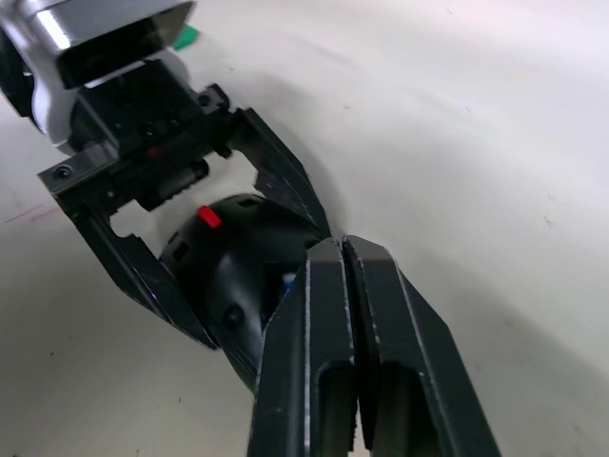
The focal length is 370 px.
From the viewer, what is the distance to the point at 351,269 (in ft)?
0.260

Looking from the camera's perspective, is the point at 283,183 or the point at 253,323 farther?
the point at 283,183

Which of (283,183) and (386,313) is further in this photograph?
(283,183)

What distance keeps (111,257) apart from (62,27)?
7.6 cm

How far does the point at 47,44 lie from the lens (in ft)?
0.326

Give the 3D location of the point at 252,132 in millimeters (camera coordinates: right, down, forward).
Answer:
(-23, -42, 173)

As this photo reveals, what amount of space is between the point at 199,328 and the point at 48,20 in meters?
0.104

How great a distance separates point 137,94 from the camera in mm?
140

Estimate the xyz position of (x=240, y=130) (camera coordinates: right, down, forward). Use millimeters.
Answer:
(-30, -44, 177)

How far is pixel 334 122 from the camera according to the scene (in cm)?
23.2

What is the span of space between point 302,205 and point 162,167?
0.063 m

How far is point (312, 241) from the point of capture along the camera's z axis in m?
0.148

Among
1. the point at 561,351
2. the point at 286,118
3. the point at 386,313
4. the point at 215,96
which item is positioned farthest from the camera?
the point at 286,118

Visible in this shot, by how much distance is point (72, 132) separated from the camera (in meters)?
0.153

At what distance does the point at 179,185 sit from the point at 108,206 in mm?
37

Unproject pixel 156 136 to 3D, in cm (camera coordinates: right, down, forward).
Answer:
(-5.5, -3.3, 14.0)

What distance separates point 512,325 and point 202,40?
328 mm

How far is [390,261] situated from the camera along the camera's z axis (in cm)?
7.7

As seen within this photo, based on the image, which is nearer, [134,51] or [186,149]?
[134,51]

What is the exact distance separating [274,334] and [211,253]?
0.091 meters

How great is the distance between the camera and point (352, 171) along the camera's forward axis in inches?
8.00

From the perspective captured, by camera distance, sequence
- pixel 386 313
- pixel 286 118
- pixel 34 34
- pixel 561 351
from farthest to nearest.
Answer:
pixel 286 118
pixel 561 351
pixel 34 34
pixel 386 313

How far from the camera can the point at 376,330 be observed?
0.202ft
